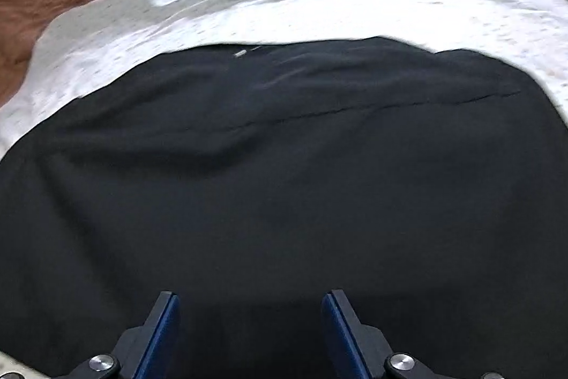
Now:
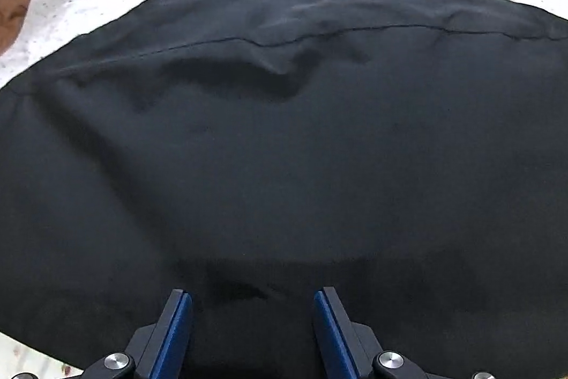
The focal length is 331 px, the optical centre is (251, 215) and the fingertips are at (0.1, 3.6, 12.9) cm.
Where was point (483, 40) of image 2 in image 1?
[422, 110]
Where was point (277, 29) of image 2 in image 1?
[231, 115]
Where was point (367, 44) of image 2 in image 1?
[308, 127]
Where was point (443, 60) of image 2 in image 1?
[383, 134]
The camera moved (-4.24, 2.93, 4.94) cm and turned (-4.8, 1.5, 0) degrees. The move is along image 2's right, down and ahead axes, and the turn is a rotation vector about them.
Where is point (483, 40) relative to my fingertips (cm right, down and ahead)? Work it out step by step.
Same point in image 1: (422, 110)
Lens distortion: too large to triangulate
Depth by eye ≈ 18.1 cm
Right of the camera ≈ 17.9 cm
Down from the camera ≈ -13.5 cm
From the fingertips = (right, down, depth) - fingertips = (17.9, -13.5, 18.1) - (0.1, 3.6, 12.9) = (17.8, -17.1, 5.2) cm
Would the fingertips close on that exact spot? no
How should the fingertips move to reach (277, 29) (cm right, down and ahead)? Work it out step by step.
Same point in image 1: (231, 115)
Lens distortion: too large to triangulate
Depth by eye ≈ 21.1 cm
Right of the camera ≈ 1.9 cm
Down from the camera ≈ -13.4 cm
From the fingertips = (right, down, depth) - fingertips = (1.9, -13.4, 21.1) - (0.1, 3.6, 12.9) = (1.8, -17.0, 8.2) cm
Would the fingertips close on that exact spot? no
